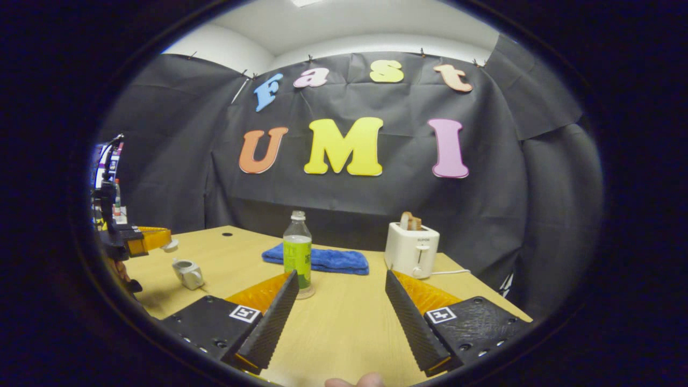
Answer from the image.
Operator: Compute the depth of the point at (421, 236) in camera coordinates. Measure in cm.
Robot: Maybe 41.0 cm.
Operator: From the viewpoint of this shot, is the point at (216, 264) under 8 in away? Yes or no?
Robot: No.
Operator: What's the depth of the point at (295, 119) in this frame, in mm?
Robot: Roughly 829 mm.
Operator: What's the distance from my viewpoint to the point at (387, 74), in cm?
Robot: Depth: 74.2 cm.
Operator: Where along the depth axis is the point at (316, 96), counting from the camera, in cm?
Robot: That's 81.7 cm.
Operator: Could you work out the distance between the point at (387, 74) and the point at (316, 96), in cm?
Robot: It's about 45.6 cm.
